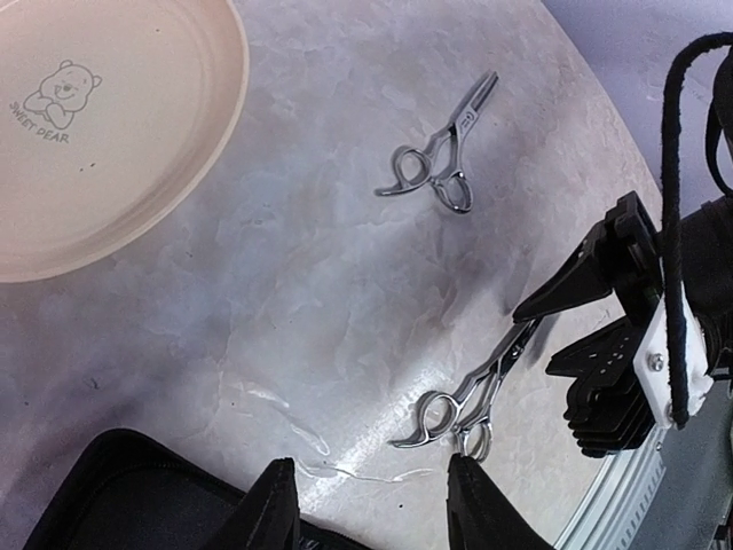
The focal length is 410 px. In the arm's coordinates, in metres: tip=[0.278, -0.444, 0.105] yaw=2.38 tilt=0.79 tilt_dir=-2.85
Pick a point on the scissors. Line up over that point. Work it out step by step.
Scissors: at (464, 117)
Where the gripper would land: (280, 424)
Gap right in the image ≈ 0.120 m
Gap up in the image ≈ 0.189 m
Image right, in the arm's axes = (cos(yaw), sin(yaw)) = (cos(2.38), sin(2.38)) = (-0.724, 0.690)
Image up, in the arm's axes = (-sin(yaw), cos(yaw)) = (-0.690, -0.724)
Move = gap right × image right + gap up × image up = 0.120 × (-0.724, 0.690) + 0.189 × (-0.690, -0.724) = (-0.217, -0.054) m
Goal = tip + move = (0.278, -0.444) + (-0.217, -0.054) = (0.061, -0.498) m
Distance to move = √((-0.217)² + (-0.054)²) = 0.224 m
Lined up to begin with (within 0.02 m)? 0.224 ≥ 0.02, so no
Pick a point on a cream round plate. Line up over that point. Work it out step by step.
Cream round plate: at (123, 92)
Where the gripper would land: (280, 424)
Gap right in the image ≈ -0.091 m
Gap up in the image ≈ 0.158 m
Image right, in the arm's axes = (cos(yaw), sin(yaw)) = (cos(2.38), sin(2.38)) = (-0.724, 0.690)
Image up, in the arm's axes = (-sin(yaw), cos(yaw)) = (-0.690, -0.724)
Move = gap right × image right + gap up × image up = -0.091 × (-0.724, 0.690) + 0.158 × (-0.690, -0.724) = (-0.043, -0.177) m
Goal = tip + move = (0.278, -0.444) + (-0.043, -0.177) = (0.235, -0.621) m
Distance to move = √((-0.043)² + (-0.177)²) = 0.182 m
Lined up to begin with (within 0.02 m)? 0.182 ≥ 0.02, so no
